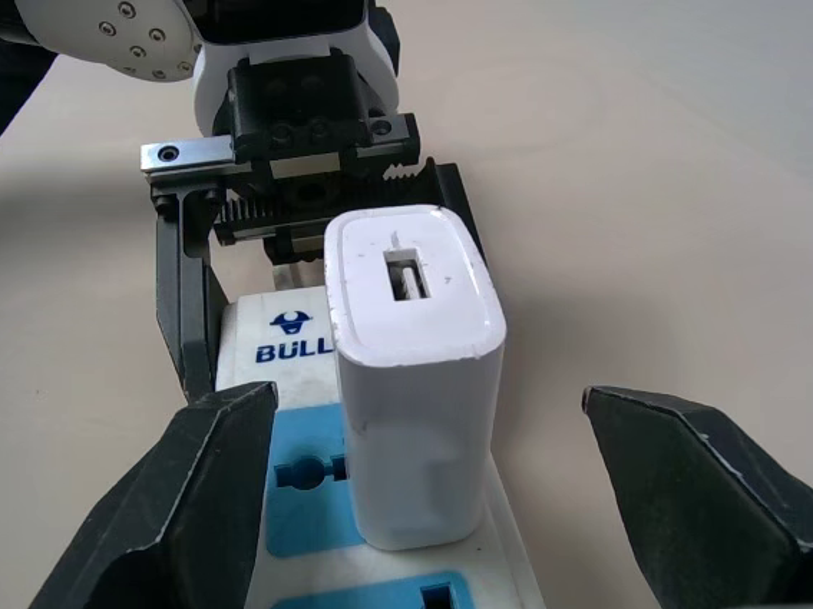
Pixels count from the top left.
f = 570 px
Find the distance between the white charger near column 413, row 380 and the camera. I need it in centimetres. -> 8 centimetres
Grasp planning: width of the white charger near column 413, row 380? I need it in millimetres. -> 24 millimetres
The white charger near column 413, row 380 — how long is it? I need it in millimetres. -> 64 millimetres
